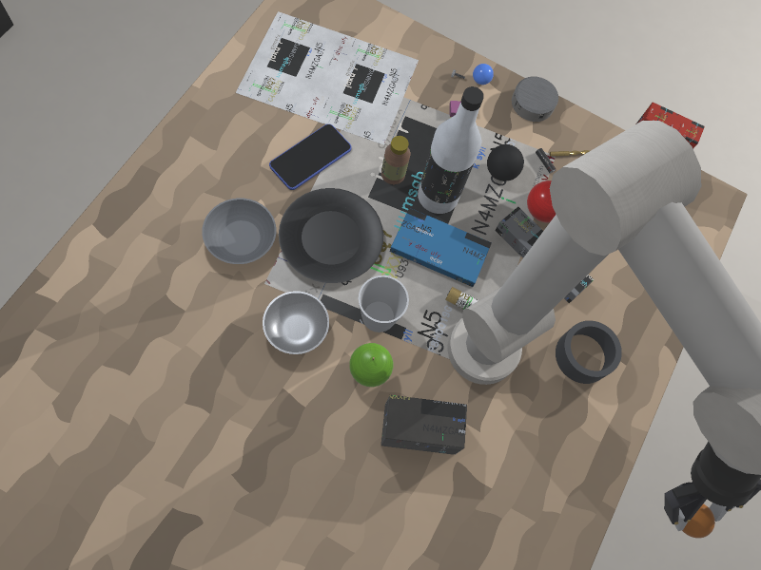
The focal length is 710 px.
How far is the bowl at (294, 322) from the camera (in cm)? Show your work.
True size ~ 10.7 cm
Opposite edges: (263, 322), (328, 322)
Size in pixels = 328 - 263 = 65 px
Distance = focal length * true size / size in pixels = 710 * 10.7 / 65 = 116.9 cm
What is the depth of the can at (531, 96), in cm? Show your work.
True size ~ 8.1 cm
Opposite edges: (516, 89), (554, 108)
Size in pixels = sqrt((554 - 516)**2 + (108 - 89)**2) = 42 px
Distance = focal length * true size / size in pixels = 710 * 8.1 / 42 = 136.9 cm
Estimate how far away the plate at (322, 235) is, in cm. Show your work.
True size ~ 17.9 cm
Opposite edges: (279, 235), (382, 235)
Size in pixels = 382 - 279 = 103 px
Distance = focal length * true size / size in pixels = 710 * 17.9 / 103 = 123.4 cm
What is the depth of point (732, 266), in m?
2.119
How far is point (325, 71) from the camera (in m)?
1.371
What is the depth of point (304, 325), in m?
1.180
